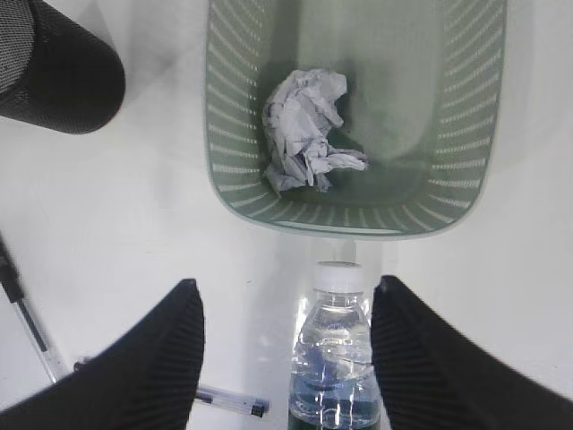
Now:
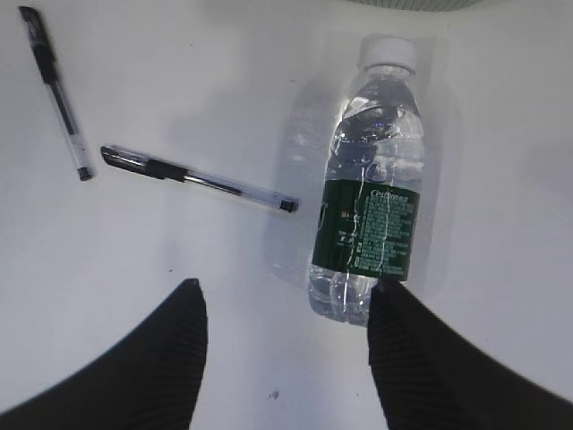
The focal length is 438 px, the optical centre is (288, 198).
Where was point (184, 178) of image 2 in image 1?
hidden
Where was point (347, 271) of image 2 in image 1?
out of view
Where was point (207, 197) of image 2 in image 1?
hidden
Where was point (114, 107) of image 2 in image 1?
[81, 319]
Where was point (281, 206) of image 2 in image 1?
[252, 412]
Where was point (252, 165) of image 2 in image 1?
[220, 369]
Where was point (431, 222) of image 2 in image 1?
hidden
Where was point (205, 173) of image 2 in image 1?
hidden
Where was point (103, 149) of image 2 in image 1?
[76, 365]
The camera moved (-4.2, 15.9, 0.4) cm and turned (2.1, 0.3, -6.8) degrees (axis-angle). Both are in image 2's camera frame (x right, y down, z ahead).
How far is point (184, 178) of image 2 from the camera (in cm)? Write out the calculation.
Same point in image 1: hidden, so can't triangulate
Depth ≈ 32.5 cm
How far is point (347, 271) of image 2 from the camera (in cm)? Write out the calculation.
Same point in image 1: out of view, so can't triangulate
Depth ≈ 25.3 cm
